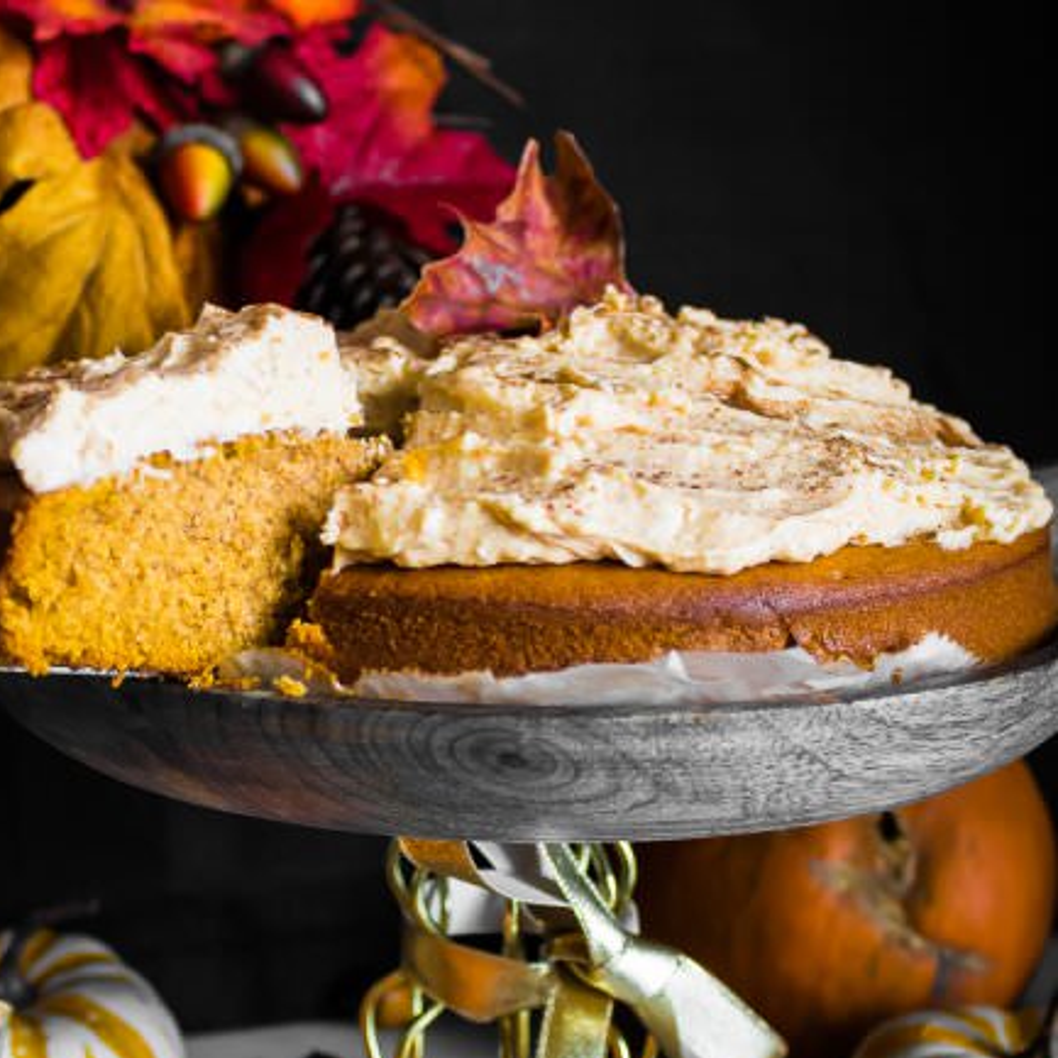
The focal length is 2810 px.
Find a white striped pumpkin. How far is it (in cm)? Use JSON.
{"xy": [45, 1047], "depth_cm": 68.3}
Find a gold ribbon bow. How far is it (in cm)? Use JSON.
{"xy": [577, 993], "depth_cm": 62.4}
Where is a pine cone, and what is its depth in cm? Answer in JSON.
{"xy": [360, 267], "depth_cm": 67.9}
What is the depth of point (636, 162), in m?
0.776
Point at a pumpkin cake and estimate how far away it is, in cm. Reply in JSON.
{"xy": [133, 502], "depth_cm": 54.9}
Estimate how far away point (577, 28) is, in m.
0.764
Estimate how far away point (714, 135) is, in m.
0.781
